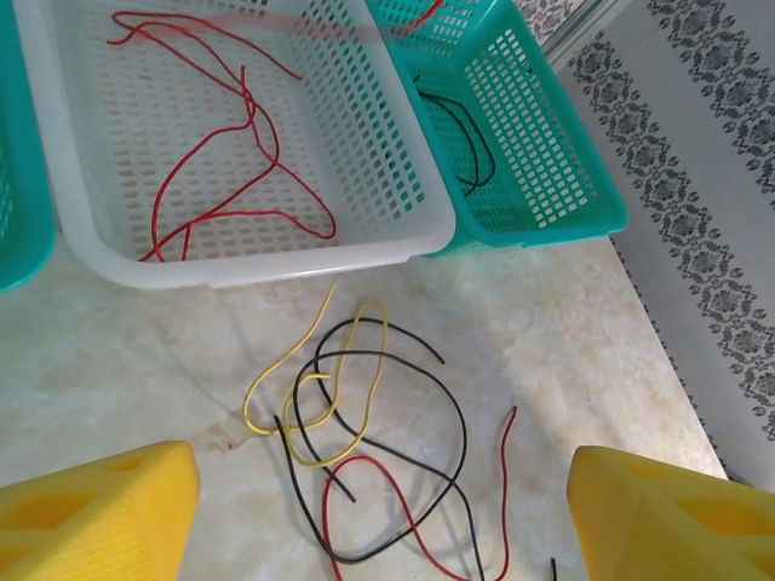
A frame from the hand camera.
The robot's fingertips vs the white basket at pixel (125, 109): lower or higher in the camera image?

lower

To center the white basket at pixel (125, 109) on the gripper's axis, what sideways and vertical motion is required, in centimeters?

20.8 centimeters to the left / 3.9 centimeters up

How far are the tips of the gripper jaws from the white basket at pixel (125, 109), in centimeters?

~39.7 centimeters

